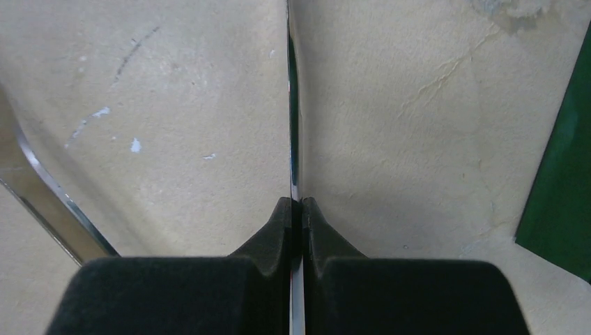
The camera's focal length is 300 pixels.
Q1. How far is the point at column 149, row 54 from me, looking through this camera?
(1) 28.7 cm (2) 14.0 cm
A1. 2

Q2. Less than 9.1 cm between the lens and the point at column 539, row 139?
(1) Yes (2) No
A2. 2

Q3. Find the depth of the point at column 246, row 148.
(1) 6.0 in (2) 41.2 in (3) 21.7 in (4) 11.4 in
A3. 1

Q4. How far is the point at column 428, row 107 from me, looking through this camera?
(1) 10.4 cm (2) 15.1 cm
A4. 2

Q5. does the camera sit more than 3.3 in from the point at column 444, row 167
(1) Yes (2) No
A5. 1

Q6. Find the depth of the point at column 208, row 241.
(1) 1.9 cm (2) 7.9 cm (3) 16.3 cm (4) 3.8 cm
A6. 3

